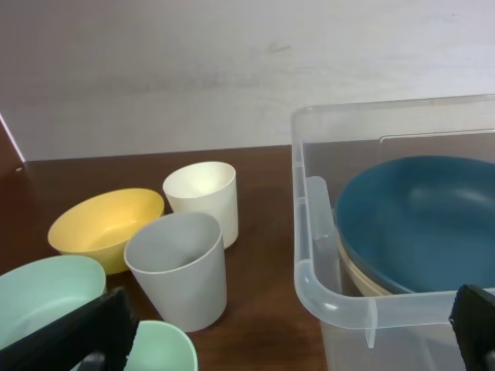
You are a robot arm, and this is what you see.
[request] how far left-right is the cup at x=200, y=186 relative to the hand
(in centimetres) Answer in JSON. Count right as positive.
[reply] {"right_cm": -10.9}
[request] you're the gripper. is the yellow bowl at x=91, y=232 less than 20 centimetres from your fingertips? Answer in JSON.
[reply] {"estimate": false}
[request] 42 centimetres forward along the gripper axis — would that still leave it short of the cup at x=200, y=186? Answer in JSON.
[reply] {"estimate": false}
